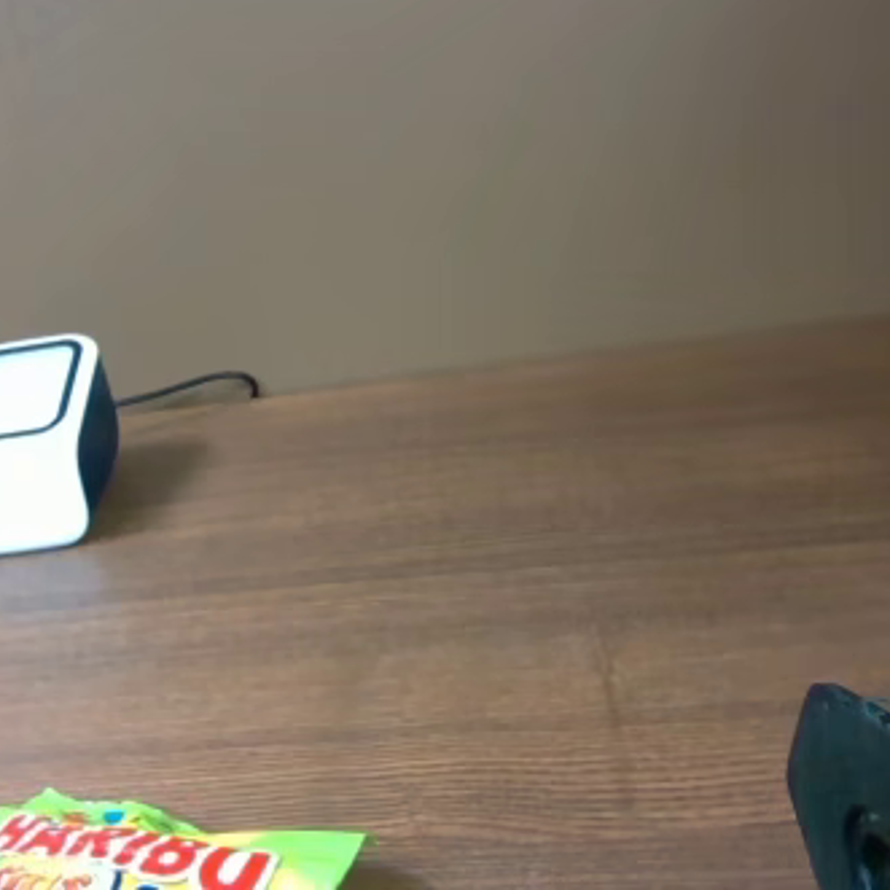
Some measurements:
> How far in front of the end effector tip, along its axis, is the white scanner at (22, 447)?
35.6 centimetres.
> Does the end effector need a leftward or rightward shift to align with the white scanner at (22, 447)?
Left.
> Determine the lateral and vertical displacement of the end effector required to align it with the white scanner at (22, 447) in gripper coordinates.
Left: 19.6 centimetres, then down: 15.2 centimetres.
